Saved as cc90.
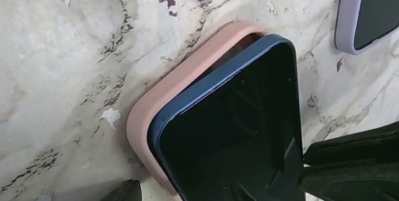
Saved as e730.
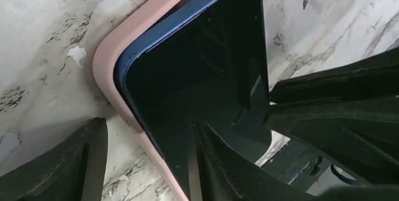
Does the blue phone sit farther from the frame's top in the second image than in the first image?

No.

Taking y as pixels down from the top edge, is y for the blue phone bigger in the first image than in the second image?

Yes.

